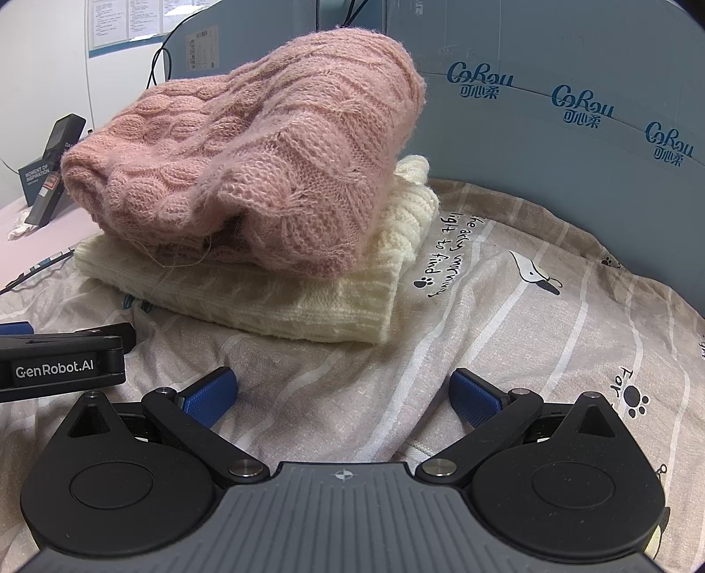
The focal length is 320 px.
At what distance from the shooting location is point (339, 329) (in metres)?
0.154

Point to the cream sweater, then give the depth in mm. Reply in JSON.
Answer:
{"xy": [317, 300], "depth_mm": 151}

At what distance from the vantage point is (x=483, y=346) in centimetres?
16.3

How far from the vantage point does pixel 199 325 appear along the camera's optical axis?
0.174 m

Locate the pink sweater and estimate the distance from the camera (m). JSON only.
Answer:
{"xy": [265, 168], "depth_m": 0.094}

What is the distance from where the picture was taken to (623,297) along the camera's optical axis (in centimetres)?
19.6

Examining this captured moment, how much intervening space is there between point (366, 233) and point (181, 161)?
0.098 metres

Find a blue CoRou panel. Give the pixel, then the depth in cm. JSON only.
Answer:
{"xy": [573, 110], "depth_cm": 18.2}

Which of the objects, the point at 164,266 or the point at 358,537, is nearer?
the point at 358,537

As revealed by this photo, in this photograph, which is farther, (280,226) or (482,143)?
(482,143)

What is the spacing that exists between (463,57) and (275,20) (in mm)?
233

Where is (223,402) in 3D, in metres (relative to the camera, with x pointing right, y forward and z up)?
(-0.049, 0.125, -0.045)

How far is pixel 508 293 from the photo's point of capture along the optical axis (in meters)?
0.193

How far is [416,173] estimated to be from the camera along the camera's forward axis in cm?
16.1

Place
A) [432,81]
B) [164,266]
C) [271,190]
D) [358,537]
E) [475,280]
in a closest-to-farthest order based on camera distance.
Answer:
[358,537]
[271,190]
[164,266]
[475,280]
[432,81]

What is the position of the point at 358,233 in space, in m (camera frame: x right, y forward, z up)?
(0.006, 0.117, 0.022)

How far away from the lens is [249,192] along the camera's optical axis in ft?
0.300

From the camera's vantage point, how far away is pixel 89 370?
115 mm

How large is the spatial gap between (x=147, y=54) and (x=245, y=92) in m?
2.186

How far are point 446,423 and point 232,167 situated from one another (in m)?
0.128
